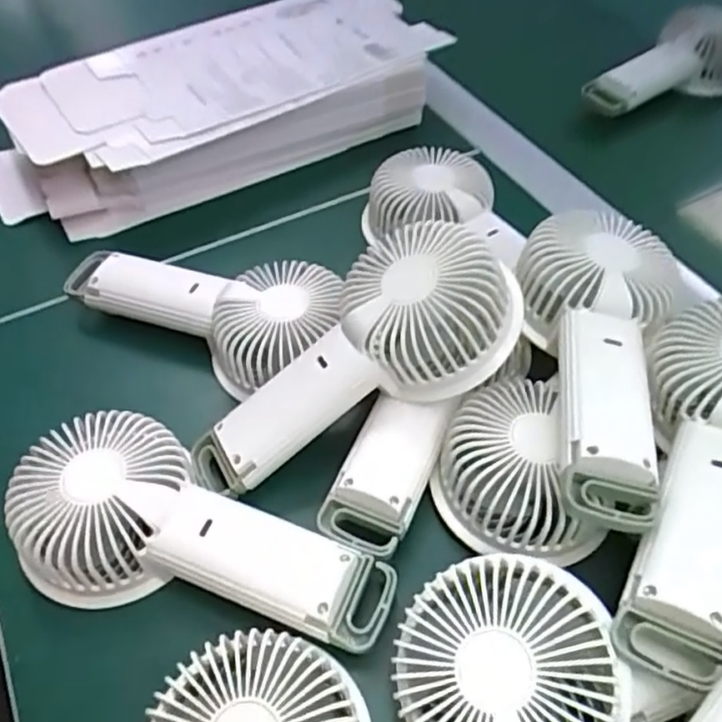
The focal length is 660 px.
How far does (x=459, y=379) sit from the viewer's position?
0.315 metres

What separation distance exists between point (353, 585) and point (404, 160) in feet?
0.932

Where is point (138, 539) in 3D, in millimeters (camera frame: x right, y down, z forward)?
(-98, 79, 291)

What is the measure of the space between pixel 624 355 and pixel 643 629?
0.117 metres

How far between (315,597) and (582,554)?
128 mm

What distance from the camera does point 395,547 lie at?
0.300 metres

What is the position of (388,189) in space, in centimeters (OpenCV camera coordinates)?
(1.9, -11.4, 43.9)

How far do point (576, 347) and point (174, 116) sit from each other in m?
0.326

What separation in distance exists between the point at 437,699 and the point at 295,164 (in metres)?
0.393

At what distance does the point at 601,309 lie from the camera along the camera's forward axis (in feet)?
1.035

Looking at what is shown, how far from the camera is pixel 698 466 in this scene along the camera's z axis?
0.894 feet

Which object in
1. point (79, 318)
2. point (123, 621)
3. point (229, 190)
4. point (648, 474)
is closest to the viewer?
point (648, 474)

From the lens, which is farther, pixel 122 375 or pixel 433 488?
pixel 122 375

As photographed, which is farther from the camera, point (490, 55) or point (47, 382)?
point (490, 55)

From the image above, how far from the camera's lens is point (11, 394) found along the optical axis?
475 millimetres

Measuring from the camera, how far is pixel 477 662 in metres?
0.235

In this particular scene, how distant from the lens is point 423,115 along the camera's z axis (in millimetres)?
510

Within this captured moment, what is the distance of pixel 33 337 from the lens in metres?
0.446

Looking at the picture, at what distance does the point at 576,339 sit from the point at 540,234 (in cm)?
6.7

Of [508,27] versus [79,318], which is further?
[508,27]

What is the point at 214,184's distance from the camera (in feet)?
1.597

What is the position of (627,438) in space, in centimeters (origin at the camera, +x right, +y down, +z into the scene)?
(11.1, 3.2, 27.5)

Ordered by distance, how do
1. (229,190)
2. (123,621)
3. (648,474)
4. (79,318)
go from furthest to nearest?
1. (229,190)
2. (79,318)
3. (123,621)
4. (648,474)
